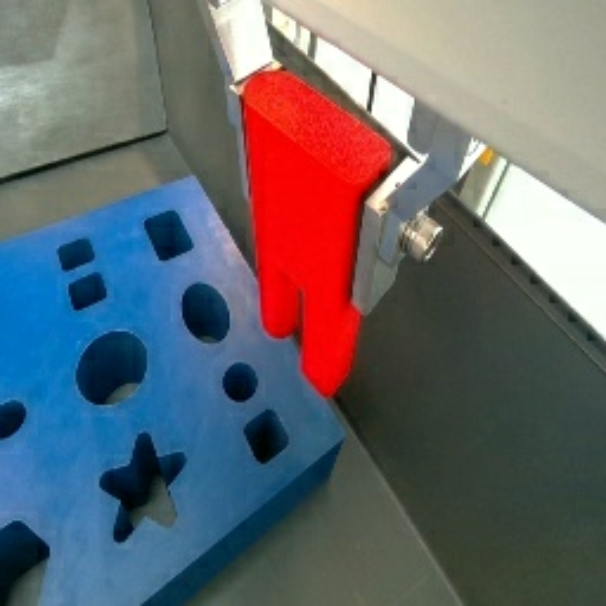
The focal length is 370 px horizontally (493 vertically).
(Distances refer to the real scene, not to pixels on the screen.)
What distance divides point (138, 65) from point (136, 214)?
215 millimetres

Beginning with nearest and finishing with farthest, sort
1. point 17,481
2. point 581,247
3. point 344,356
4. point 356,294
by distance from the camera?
point 356,294
point 344,356
point 17,481
point 581,247

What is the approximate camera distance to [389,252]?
112 millimetres

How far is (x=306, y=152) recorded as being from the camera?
0.112 meters

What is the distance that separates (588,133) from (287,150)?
79 mm

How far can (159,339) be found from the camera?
25.1cm

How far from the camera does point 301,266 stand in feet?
0.476

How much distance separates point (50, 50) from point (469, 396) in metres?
0.482

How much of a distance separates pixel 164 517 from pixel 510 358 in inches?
8.76

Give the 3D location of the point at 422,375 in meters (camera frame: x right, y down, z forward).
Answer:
(0.082, 0.035, 0.240)

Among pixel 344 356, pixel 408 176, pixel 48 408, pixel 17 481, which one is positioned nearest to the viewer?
pixel 408 176

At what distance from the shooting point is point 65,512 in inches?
7.55

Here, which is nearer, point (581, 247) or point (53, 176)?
point (581, 247)

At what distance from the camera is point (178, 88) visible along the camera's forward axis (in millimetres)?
422

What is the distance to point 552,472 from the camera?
0.188m

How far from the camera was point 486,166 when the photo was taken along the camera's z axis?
24.4 centimetres

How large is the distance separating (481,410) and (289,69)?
23.4 centimetres

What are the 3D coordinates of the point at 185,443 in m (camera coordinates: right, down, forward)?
(-0.065, 0.062, 0.218)

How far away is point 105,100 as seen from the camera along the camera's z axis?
42.5 centimetres

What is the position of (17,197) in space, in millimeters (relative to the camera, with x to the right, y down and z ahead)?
(-284, -81, 373)

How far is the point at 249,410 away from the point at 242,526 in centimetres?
5.1

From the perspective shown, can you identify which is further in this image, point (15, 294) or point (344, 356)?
point (15, 294)
